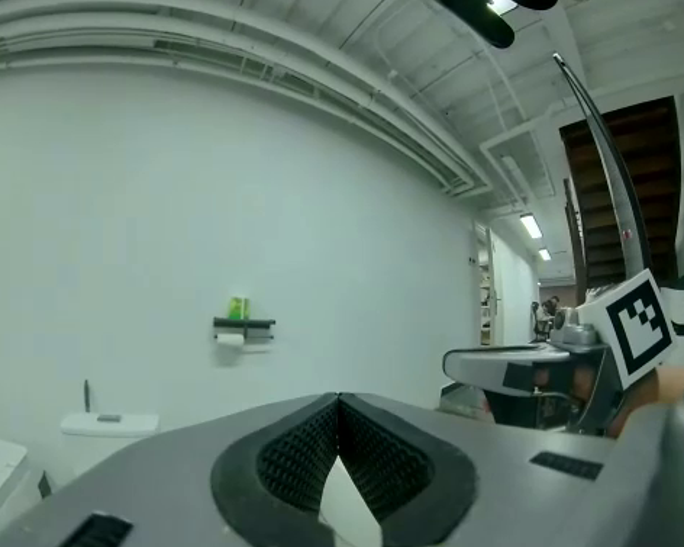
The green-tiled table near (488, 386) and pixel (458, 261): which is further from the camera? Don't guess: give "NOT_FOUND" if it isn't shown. NOT_FOUND
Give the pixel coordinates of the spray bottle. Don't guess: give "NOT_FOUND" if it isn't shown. NOT_FOUND
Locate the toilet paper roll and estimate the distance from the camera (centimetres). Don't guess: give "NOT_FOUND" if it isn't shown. (229, 340), 88 centimetres
